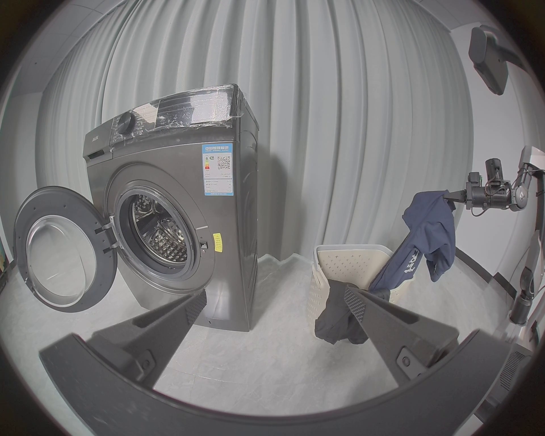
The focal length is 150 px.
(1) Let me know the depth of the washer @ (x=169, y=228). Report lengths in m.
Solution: 0.68 metres
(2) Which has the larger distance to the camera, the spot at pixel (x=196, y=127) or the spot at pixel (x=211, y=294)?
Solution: the spot at pixel (x=211, y=294)
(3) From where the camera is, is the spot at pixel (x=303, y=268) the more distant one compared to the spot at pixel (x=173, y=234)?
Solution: yes
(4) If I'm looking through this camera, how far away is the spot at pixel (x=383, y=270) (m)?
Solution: 0.44 metres
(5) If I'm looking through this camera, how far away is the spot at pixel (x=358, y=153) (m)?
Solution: 0.74 metres
